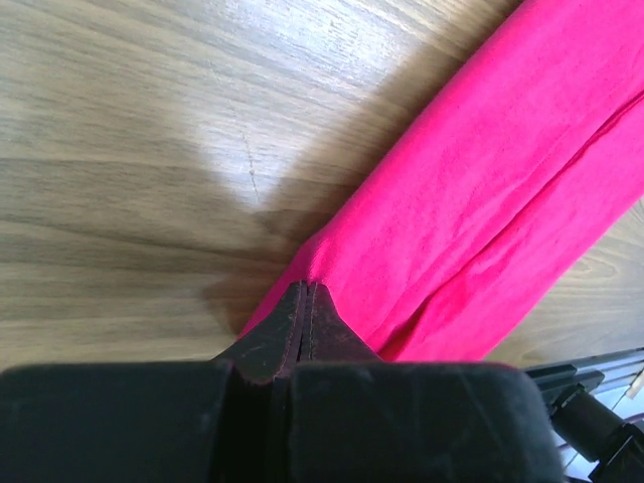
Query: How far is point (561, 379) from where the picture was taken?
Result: Somewhere near 44.1 centimetres.
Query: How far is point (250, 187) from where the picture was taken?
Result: Somewhere near 14.3 centimetres.
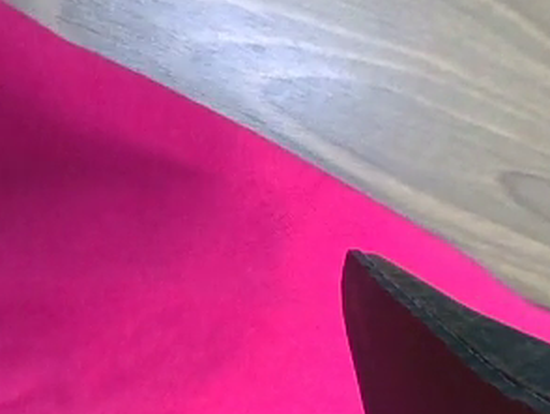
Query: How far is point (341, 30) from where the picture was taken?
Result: Somewhere near 19.2 centimetres.
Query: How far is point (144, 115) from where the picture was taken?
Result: Somewhere near 16.3 centimetres.
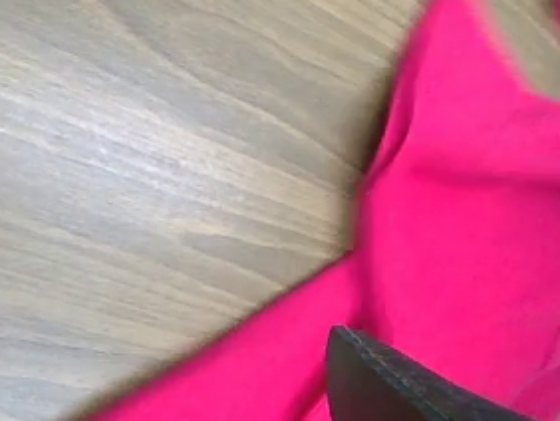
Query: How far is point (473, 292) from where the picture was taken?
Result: Somewhere near 37.6 centimetres.
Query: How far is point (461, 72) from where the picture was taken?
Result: Somewhere near 35.8 centimetres.
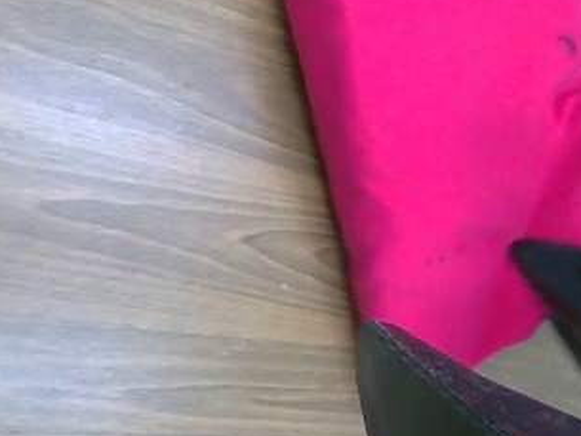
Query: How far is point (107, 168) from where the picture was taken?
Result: Somewhere near 28.7 centimetres.
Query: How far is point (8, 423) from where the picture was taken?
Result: Somewhere near 26.9 centimetres.
